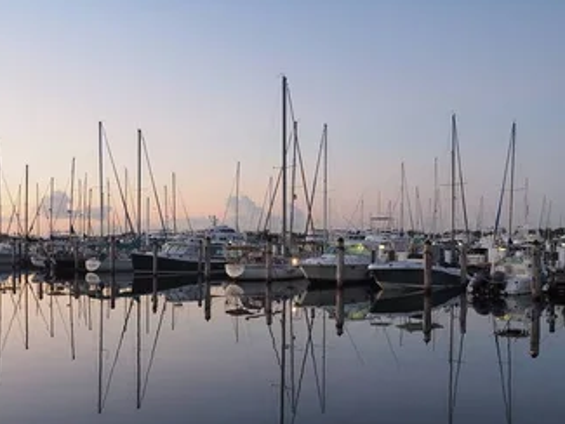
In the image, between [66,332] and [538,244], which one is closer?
[66,332]

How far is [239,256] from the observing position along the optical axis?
59.6 meters

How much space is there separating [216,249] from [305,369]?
184ft

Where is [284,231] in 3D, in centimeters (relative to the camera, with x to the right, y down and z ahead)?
(8, 130, 5299)

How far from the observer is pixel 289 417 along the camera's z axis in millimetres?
15056

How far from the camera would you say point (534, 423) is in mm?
14876

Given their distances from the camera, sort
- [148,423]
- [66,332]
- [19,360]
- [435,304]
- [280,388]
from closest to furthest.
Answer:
[148,423], [280,388], [19,360], [66,332], [435,304]

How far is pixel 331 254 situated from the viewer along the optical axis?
55948 mm

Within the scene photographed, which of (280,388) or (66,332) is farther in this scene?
(66,332)

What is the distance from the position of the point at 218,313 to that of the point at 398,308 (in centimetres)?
850

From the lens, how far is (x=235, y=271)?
5428cm

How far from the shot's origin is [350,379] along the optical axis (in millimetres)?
19229

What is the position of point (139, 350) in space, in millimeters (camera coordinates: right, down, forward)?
(-4123, 4004, 23653)

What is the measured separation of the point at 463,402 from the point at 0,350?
13585mm

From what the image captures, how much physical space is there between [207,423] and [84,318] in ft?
61.4

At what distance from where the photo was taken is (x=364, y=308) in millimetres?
37955

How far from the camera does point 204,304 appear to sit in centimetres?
3934

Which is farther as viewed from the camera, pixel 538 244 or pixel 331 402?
pixel 538 244

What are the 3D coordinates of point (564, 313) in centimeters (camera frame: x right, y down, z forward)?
(1174, 429, 3549)

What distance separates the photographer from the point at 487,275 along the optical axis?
47171mm

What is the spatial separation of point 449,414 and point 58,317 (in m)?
21.0

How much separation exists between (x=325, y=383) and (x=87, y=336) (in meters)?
10.7

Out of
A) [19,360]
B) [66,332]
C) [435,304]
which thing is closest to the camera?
[19,360]
